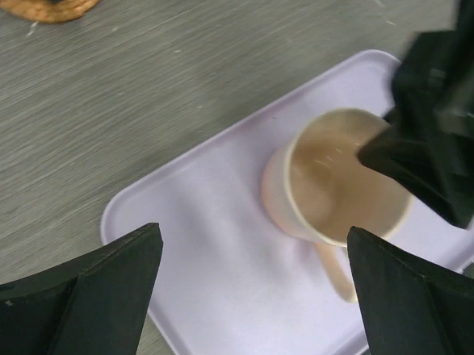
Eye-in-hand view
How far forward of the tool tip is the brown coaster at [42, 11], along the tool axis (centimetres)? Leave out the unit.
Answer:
18.9
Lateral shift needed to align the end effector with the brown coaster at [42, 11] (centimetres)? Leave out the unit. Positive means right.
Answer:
-17.1
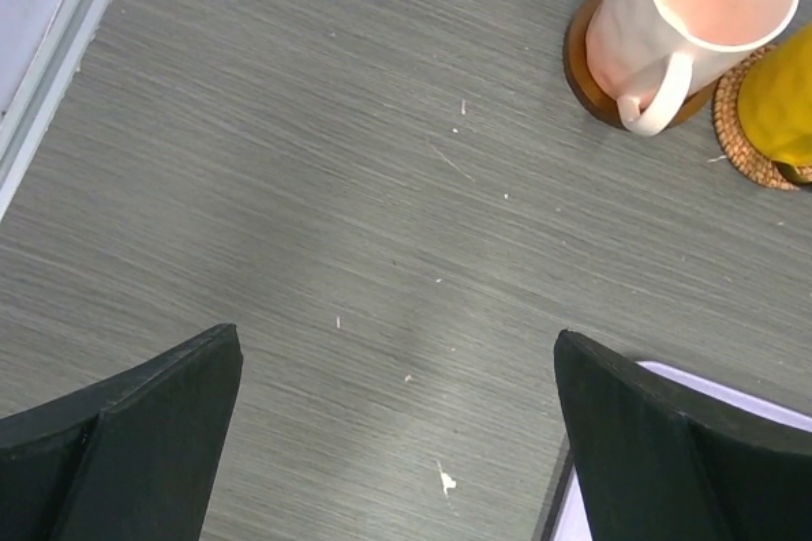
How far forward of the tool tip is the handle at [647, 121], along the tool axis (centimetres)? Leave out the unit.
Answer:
16.7
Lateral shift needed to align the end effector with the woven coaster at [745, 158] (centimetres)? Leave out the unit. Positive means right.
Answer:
23.8
